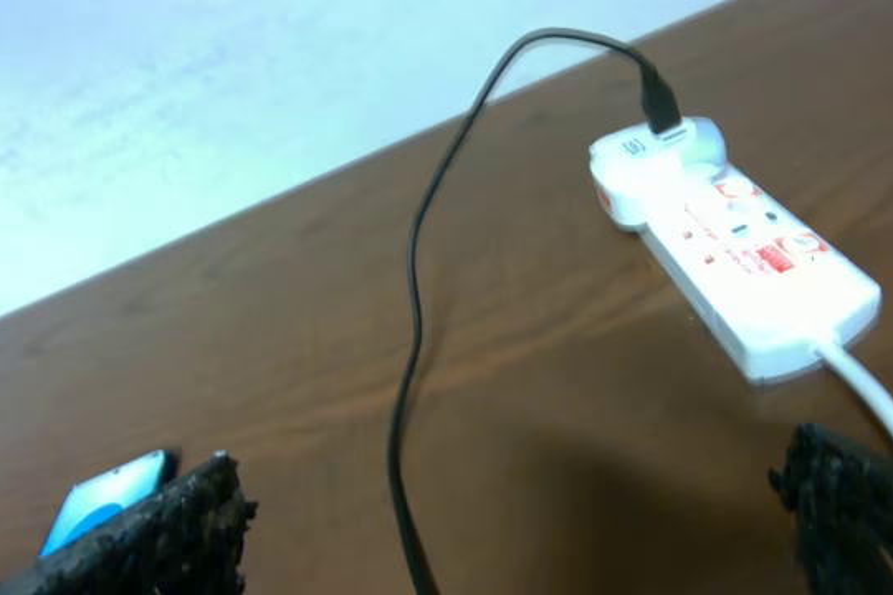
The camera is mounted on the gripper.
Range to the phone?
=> about 32.0 cm
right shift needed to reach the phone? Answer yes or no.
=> no
